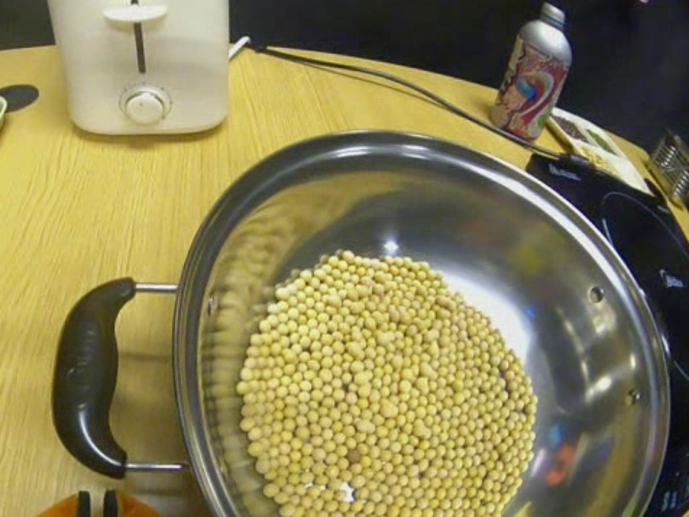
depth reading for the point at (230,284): 18.4 cm
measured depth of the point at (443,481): 19.7 cm
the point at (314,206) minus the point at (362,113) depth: -18.3 cm
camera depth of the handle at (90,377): 12.0 cm
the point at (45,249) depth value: 21.4 cm
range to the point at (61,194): 24.5 cm
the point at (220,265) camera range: 16.5 cm
